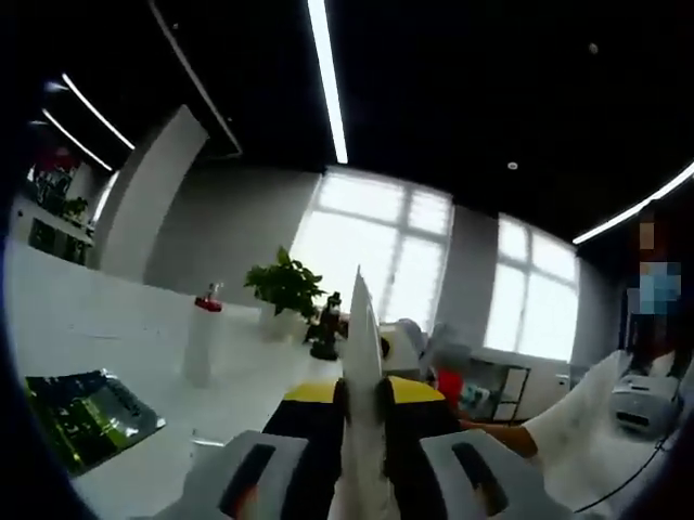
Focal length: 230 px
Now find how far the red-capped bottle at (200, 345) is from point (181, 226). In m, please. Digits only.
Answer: 3.46
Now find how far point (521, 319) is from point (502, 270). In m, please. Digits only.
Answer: 0.65
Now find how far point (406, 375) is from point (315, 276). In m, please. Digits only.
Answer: 0.87
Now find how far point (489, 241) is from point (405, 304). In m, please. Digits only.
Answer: 1.35
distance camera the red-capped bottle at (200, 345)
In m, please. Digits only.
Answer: 0.27
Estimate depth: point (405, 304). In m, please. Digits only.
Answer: 2.41
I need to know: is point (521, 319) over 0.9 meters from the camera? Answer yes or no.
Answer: yes
